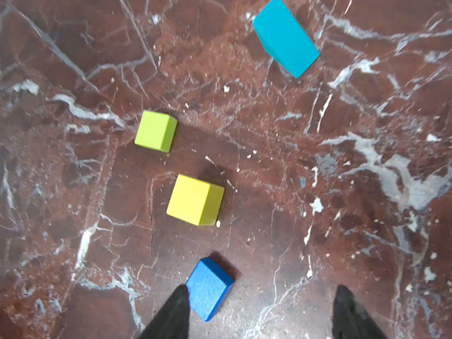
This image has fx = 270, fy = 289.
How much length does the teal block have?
About 2.3 inches
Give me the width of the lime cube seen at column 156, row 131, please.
About 1.3 inches
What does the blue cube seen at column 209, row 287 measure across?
About 1.2 inches
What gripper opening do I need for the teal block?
About 1.3 inches
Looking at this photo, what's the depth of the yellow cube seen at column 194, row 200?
About 8.0 inches
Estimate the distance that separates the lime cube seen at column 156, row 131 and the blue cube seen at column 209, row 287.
About 5.2 inches
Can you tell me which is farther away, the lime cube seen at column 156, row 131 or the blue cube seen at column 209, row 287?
The lime cube
